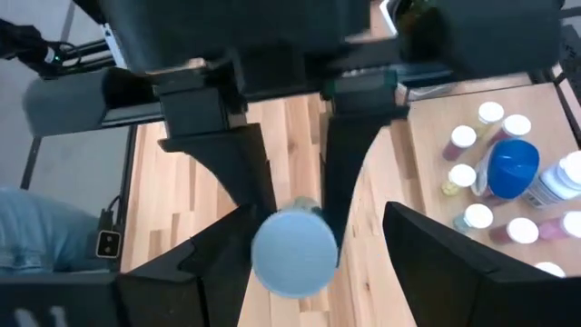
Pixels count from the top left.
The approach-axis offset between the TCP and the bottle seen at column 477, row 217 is 18.5 centimetres.
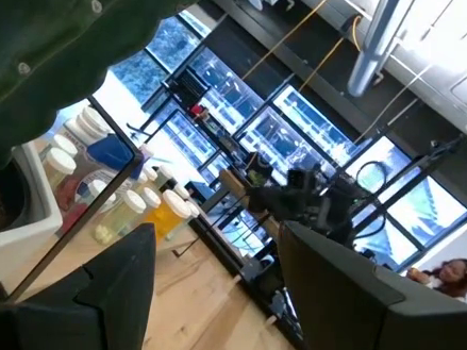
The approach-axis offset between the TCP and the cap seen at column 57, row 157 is 18.1 centimetres.
